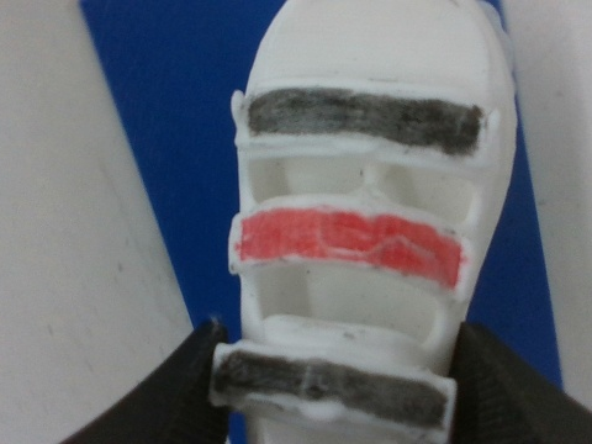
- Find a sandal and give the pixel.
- (368,222)
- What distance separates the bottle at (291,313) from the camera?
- This photo doesn't show any bottle.
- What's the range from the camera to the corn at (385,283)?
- This photo doesn't show any corn.
